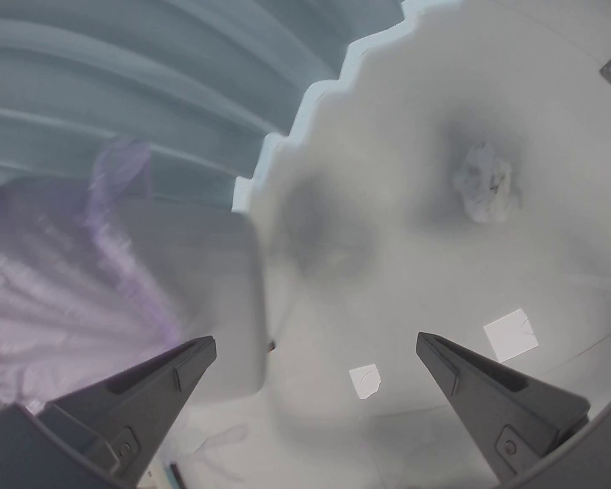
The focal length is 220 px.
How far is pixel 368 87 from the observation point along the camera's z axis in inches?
17.28

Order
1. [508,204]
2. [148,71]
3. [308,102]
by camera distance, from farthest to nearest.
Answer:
[308,102] → [148,71] → [508,204]

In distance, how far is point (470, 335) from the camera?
0.262m

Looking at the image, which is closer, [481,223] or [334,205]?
[481,223]

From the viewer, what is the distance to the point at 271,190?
25.87 inches

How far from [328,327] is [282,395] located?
0.283 m

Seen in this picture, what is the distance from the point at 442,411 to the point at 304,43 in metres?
0.772

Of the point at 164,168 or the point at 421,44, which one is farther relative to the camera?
the point at 164,168

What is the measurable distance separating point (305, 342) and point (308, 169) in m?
0.431

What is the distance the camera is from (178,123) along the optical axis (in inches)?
18.86

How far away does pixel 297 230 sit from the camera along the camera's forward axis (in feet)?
1.809

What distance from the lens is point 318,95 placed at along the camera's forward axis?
554 millimetres

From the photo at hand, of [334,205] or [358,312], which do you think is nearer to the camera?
[358,312]

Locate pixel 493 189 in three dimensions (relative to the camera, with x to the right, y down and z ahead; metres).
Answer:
(0.241, -0.070, 0.216)

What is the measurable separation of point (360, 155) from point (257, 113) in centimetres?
28.7

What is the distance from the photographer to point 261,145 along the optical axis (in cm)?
67.2

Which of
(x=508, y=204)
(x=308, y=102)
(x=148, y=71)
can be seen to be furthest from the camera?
(x=308, y=102)

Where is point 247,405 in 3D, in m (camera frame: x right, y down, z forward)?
(-0.215, 0.573, 0.665)

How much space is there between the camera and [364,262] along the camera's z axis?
0.416m

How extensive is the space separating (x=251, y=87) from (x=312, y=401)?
30.82 inches

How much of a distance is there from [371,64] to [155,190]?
2.366 ft

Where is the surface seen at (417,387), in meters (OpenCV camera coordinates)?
(0.187, 0.246, 0.305)

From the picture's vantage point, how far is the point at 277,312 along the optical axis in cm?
56.9
